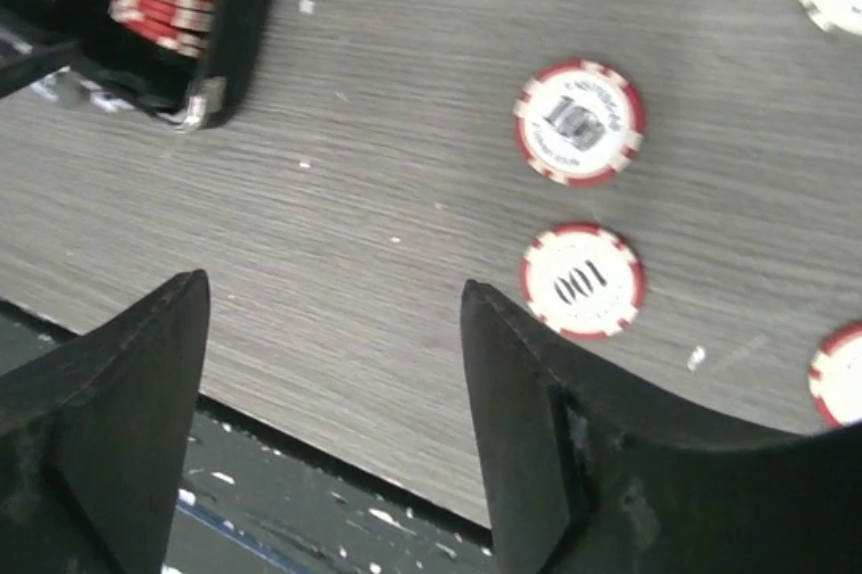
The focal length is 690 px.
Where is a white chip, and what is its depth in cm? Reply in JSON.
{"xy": [581, 267], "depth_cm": 22.9}
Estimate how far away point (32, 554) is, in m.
0.067
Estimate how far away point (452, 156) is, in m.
0.249
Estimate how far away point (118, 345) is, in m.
0.100
